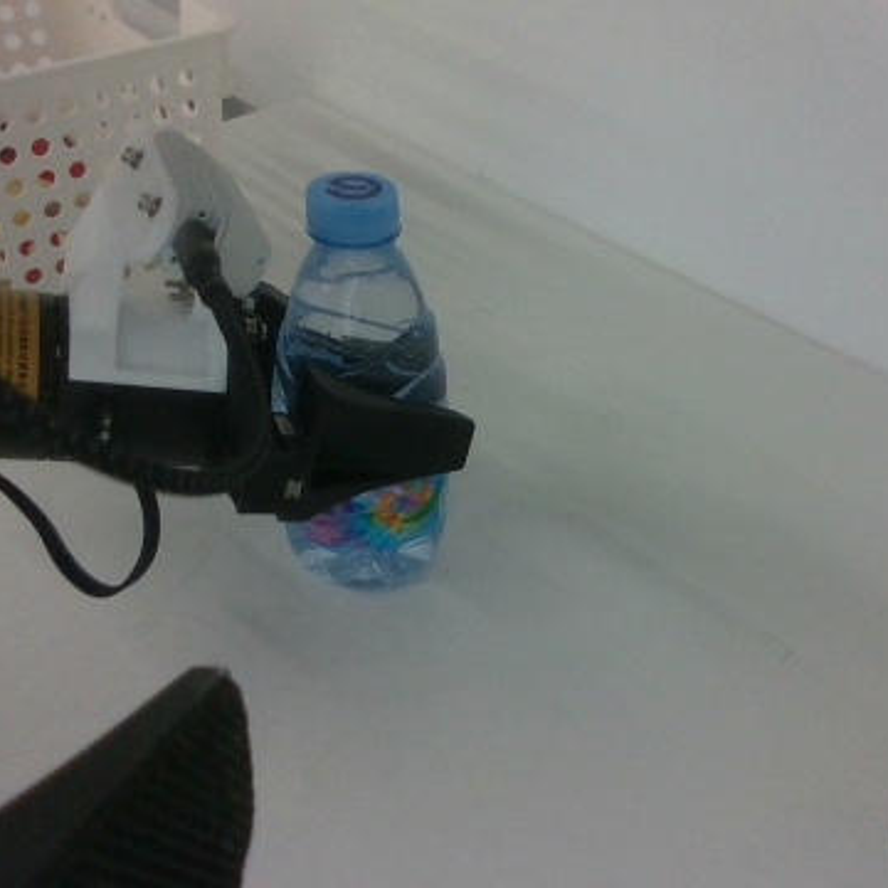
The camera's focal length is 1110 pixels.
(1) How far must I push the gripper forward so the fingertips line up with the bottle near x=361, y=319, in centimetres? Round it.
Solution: 27 cm.
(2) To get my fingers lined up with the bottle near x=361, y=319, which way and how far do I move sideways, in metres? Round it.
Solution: 0.06 m left.
